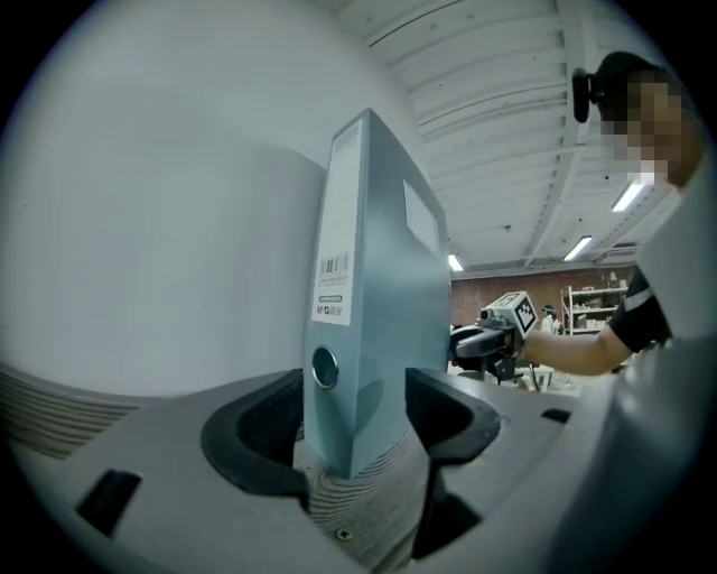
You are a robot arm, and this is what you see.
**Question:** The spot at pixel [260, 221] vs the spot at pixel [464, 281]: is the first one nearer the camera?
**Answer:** Yes

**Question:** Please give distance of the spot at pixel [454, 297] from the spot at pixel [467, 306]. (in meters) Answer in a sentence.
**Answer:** The distance is about 0.50 meters.

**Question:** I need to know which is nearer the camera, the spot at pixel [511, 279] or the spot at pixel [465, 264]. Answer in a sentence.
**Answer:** The spot at pixel [511, 279] sits closer.

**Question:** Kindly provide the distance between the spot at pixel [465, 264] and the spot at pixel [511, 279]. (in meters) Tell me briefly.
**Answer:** Approximately 1.45 meters.

